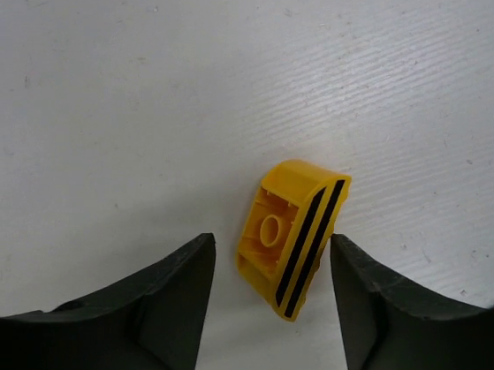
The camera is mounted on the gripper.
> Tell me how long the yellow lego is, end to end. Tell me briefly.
5.7 centimeters or so.
